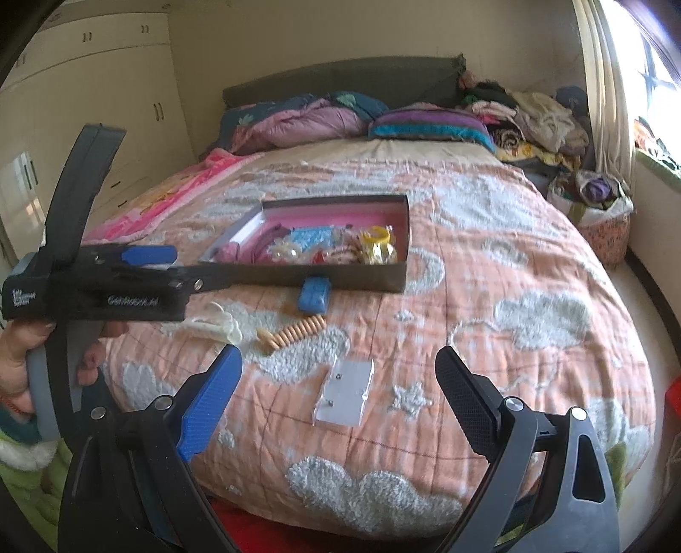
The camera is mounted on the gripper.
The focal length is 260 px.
Q1. Please tell me the depth of pixel [244, 483] as seen from the camera.
A1. 183 mm

Q2. Pixel [563, 262] is how far from pixel [244, 483]?
A2. 499 mm

Q3. Depth to pixel [379, 108], please.
A3. 1243 mm

Q4. quick q: pixel [552, 292] under 500 mm from the cam? (Y/N)
A4. Y

Q5. How far away does pixel [563, 262] sit from the point where this was shot?
A5. 288 mm

Q6. So which is further, pixel [523, 125] or pixel [327, 234]?
A6. Pixel [523, 125]

Q7. In this picture, how far from the camera is pixel [471, 170]?
A7. 659 mm

Q8. How far is pixel [523, 125] away from pixel [471, 170]?
A8. 1100 mm

